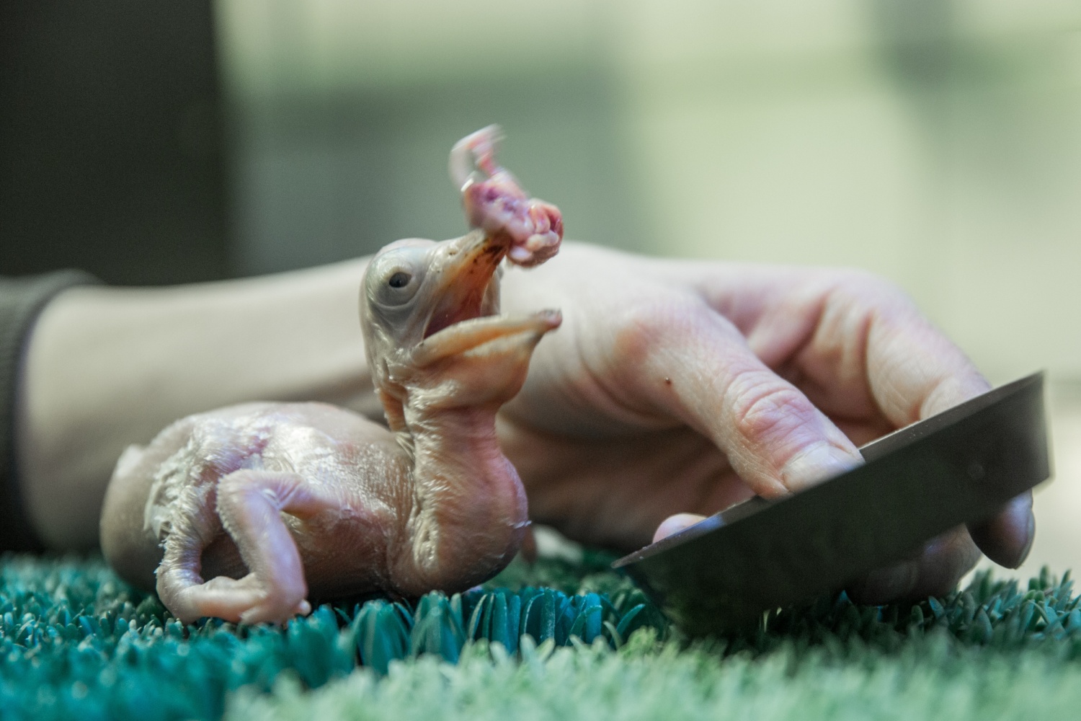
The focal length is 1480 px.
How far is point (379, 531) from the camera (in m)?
0.36
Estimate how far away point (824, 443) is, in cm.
37.0
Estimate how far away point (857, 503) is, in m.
0.32
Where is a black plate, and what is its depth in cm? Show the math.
Pixel: (850, 515)
Edges: (659, 600), (1044, 425)
Apparent size = sqrt((1044 - 659)^2 + (600 - 425)^2) = 423 px
True size ≈ 9.3 cm
Distance = focal length * true size / apparent size = 1480 * 9.3 / 423 = 32.5 cm
